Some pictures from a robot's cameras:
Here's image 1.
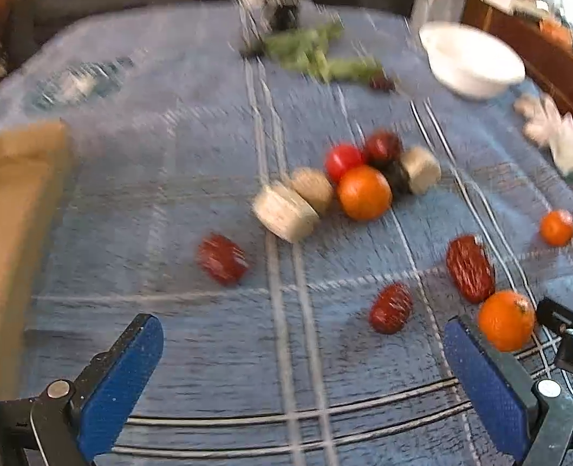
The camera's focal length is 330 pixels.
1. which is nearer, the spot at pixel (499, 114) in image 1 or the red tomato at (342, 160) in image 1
red tomato at (342, 160) in image 1
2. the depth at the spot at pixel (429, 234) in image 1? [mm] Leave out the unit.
210
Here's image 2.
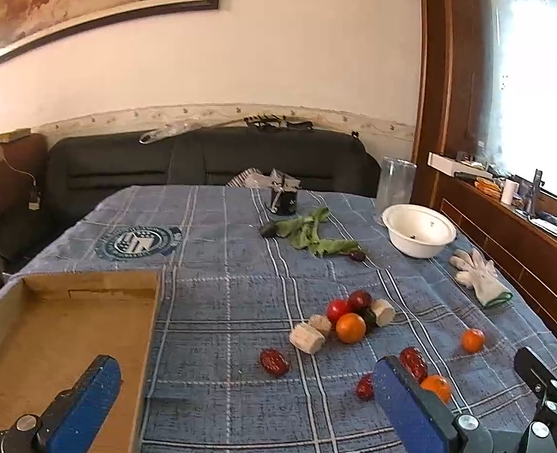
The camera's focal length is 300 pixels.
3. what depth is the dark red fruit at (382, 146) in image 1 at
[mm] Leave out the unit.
211
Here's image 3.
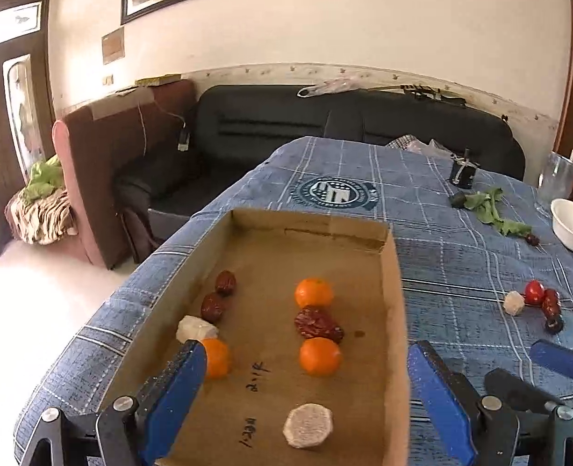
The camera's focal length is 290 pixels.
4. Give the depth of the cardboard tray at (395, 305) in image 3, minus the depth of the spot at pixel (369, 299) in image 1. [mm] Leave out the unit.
62
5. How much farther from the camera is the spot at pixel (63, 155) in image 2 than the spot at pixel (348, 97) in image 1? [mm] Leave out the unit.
1039
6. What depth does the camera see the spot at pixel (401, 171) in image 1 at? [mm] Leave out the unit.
220
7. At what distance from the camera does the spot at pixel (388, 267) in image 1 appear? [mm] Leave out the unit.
192
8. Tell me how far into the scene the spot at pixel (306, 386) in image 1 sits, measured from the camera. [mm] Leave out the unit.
146
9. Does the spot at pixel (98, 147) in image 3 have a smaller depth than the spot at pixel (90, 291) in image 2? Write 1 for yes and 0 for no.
0
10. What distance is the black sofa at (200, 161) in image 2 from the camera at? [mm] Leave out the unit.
1397
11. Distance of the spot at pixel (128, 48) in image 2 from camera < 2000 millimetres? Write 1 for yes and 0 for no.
1
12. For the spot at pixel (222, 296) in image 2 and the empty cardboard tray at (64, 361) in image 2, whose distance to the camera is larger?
spot at pixel (222, 296) in image 2
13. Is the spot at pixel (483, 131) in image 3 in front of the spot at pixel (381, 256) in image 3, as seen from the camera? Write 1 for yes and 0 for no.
0
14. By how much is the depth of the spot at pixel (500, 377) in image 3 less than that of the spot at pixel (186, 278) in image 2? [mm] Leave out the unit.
269
